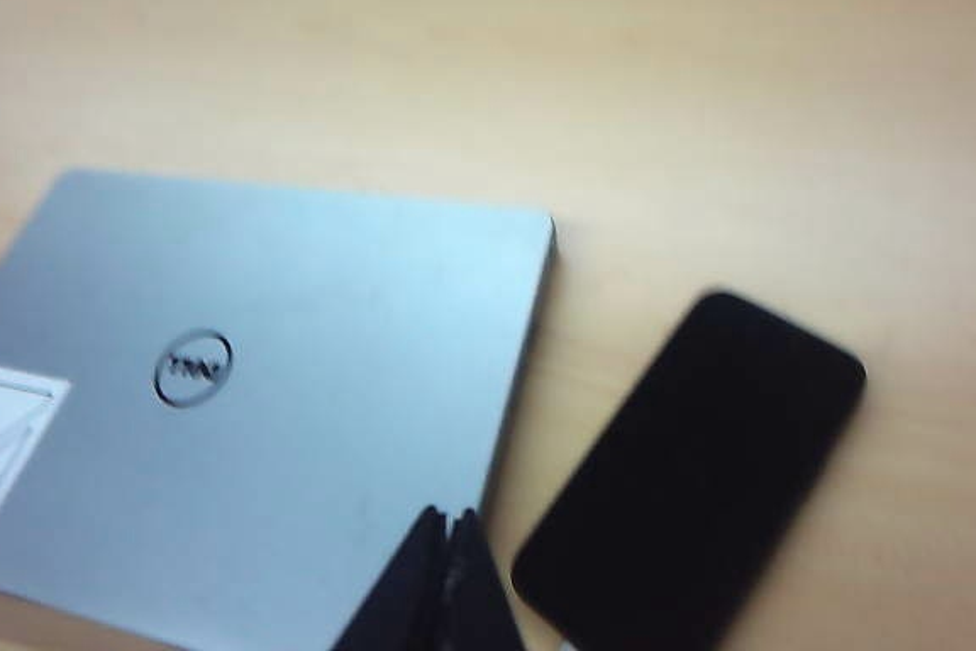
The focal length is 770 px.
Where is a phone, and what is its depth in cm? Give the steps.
Position in the image: (644, 556)
Endpoints: (606, 428), (774, 543)
Size in the image = sqrt((774 - 606)^2 + (543 - 428)^2) = 204 px
True size ≈ 7.9 cm
Depth = focal length * true size / size in the image = 770 * 7.9 / 204 = 29.8 cm
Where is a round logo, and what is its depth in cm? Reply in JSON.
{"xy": [194, 367], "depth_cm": 38.3}
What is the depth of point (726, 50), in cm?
47.0
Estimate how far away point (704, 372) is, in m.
0.342
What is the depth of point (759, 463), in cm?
31.6
